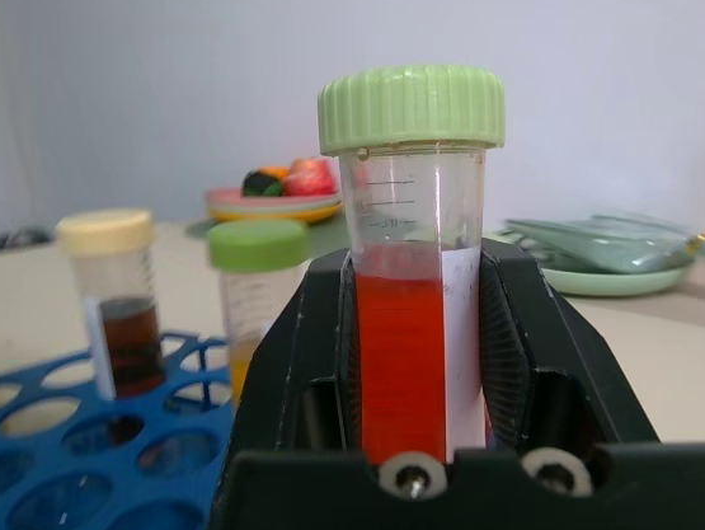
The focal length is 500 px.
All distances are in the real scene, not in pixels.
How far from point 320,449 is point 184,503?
10.1 centimetres

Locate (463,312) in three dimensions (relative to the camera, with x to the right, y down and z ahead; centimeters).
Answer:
(1.9, 0.8, 8.6)

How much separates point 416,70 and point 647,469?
2.35 inches

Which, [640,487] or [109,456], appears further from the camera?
[109,456]

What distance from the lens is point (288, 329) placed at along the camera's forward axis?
0.073 meters

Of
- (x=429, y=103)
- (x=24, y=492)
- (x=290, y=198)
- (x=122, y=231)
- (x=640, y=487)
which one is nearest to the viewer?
(x=640, y=487)

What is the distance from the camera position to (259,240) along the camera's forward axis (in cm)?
16.0

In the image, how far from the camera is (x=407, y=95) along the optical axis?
74 mm

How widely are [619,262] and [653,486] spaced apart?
0.396 meters

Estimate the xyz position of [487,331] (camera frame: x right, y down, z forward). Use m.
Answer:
(0.023, 0.011, 0.084)

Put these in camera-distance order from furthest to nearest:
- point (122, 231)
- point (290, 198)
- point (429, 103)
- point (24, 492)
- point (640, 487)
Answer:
1. point (290, 198)
2. point (122, 231)
3. point (24, 492)
4. point (429, 103)
5. point (640, 487)

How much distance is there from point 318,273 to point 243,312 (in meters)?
0.086

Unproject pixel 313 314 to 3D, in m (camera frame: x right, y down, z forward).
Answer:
(-0.006, 0.007, 0.076)

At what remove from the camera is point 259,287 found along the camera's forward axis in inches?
6.38

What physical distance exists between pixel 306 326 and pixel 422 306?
21 mm

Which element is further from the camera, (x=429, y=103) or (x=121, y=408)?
(x=121, y=408)

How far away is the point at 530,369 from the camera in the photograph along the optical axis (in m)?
0.064

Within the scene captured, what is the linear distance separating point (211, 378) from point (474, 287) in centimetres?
16.1

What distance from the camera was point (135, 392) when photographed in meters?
0.205

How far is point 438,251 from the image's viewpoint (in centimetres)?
8.2

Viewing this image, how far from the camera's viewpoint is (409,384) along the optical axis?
0.286 feet

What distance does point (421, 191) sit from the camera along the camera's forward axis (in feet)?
0.263

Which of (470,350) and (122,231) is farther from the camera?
(122,231)
